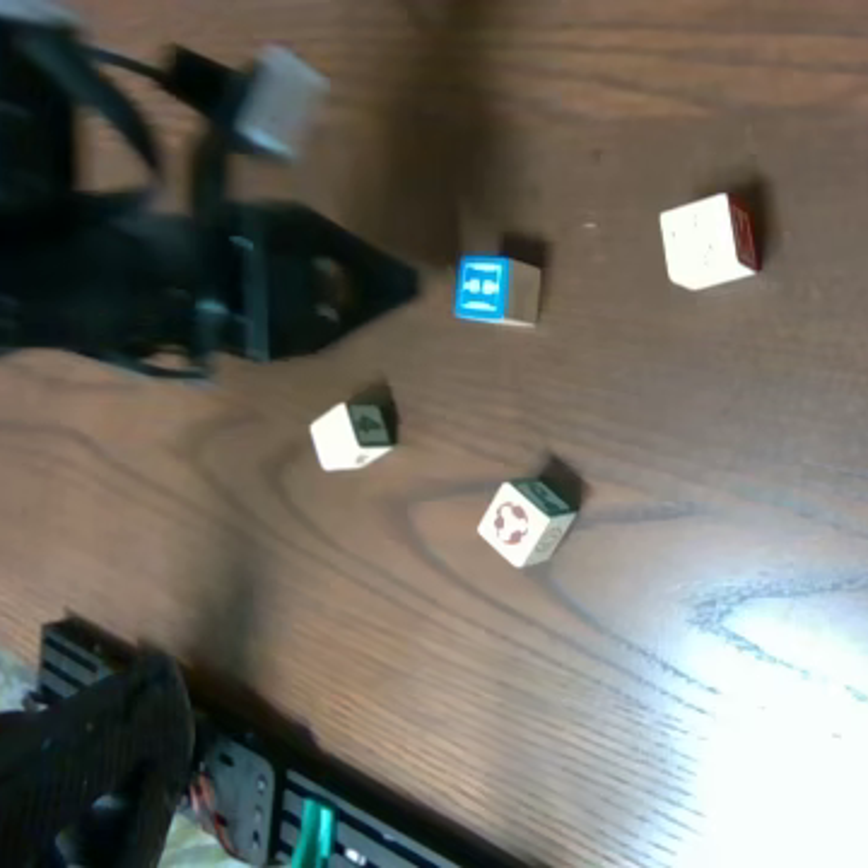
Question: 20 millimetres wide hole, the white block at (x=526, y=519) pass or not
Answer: No

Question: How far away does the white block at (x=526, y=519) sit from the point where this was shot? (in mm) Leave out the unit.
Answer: 368

